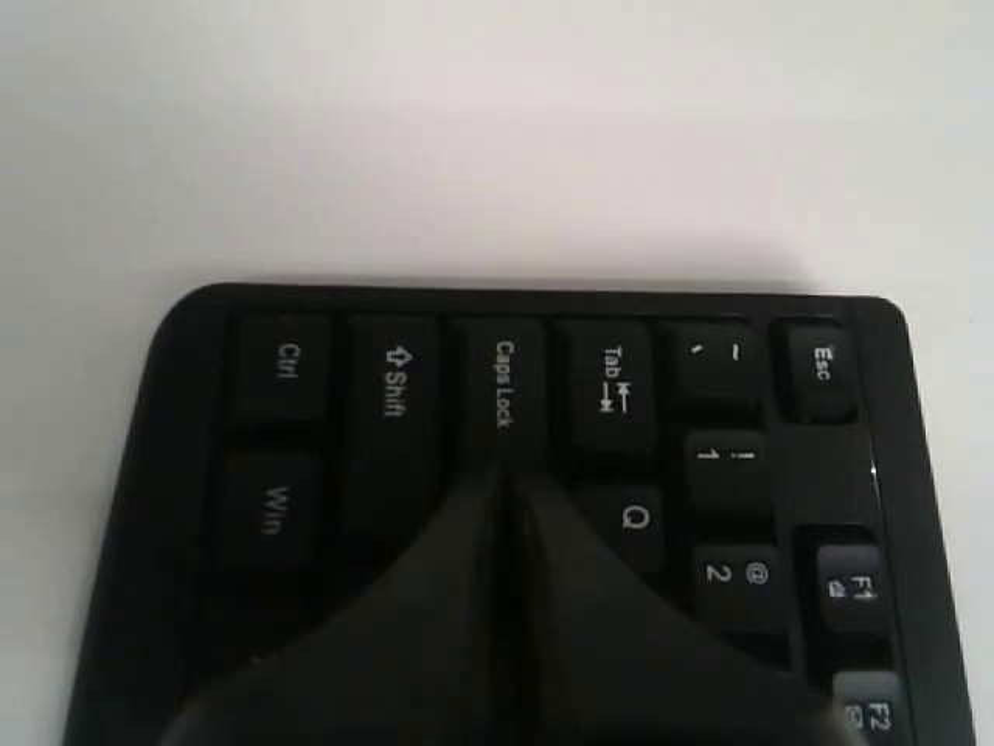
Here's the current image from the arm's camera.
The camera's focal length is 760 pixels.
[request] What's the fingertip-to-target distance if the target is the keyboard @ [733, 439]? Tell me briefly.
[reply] The fingertips are 0.045 m from the keyboard.
